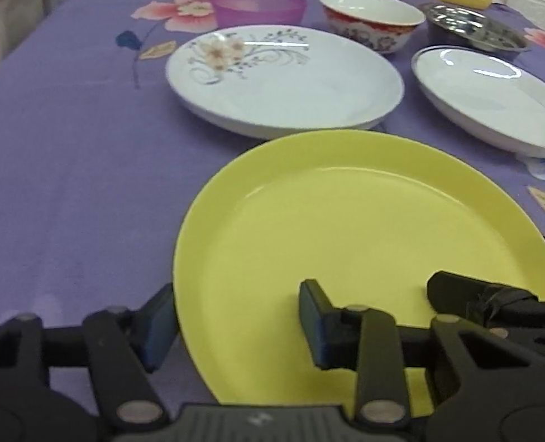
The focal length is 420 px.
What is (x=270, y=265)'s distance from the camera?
0.183 meters

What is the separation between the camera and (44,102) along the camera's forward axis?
301 millimetres

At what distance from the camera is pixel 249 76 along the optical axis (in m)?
0.336

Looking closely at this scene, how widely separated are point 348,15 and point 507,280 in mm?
280

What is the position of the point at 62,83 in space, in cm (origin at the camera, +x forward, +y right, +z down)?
(32.5, -18.9, -12.1)

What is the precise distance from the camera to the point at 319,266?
18.6cm

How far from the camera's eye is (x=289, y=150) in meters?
0.212

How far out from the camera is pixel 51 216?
0.216 meters

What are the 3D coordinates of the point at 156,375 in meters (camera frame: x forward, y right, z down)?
(0.157, -0.047, 0.064)

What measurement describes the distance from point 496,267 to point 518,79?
0.280 metres

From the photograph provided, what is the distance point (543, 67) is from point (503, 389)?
57.5cm

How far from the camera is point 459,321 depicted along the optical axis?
9.5 centimetres

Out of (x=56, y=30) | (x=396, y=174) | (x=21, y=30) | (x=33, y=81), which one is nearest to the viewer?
(x=396, y=174)

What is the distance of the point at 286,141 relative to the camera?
20.9 centimetres

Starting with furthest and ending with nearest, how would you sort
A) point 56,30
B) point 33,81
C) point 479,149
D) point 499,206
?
1. point 56,30
2. point 33,81
3. point 479,149
4. point 499,206

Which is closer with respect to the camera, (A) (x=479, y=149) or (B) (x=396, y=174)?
(B) (x=396, y=174)

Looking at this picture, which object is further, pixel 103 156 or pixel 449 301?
pixel 103 156

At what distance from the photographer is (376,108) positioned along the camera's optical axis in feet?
0.936

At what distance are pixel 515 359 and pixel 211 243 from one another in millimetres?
134

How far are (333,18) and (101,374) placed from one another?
38.5cm

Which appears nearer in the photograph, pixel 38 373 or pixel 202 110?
pixel 38 373

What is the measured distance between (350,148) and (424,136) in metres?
0.112

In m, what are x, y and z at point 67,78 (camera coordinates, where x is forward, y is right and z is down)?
(0.332, -0.188, -0.128)
